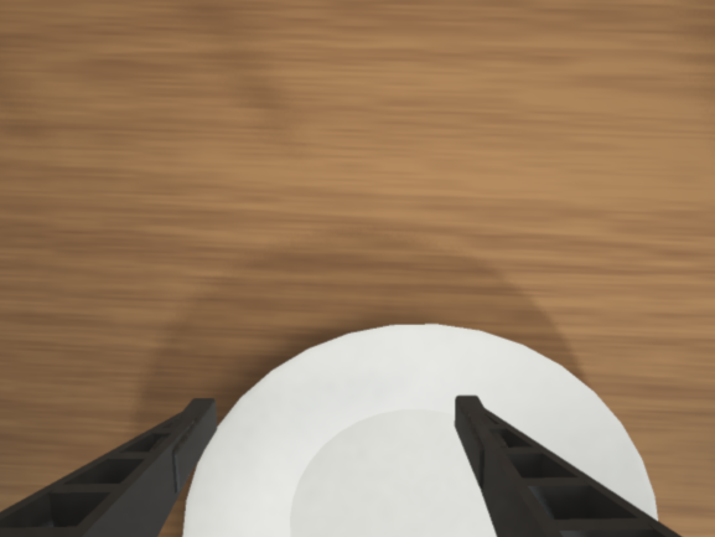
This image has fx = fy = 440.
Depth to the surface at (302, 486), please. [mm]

234 millimetres

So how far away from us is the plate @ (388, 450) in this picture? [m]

0.229 metres

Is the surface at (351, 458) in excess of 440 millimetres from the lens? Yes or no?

No

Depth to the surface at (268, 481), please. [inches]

9.0 inches

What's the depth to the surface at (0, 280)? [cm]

23.0 centimetres

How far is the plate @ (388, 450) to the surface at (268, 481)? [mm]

64 millimetres

